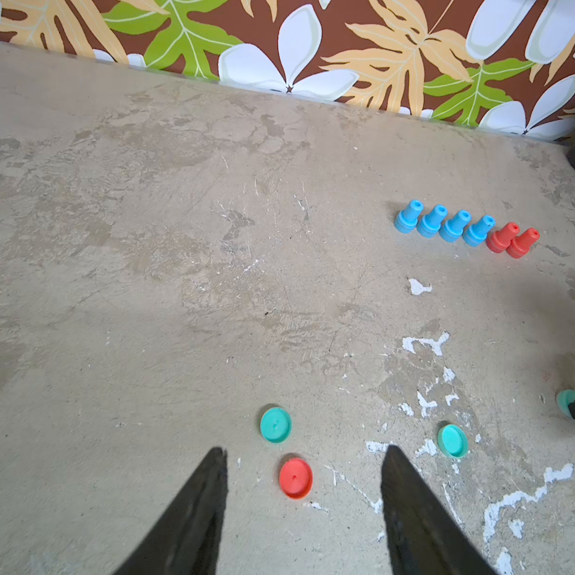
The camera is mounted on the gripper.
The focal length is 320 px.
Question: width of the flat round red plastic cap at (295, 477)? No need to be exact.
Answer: 1 inch

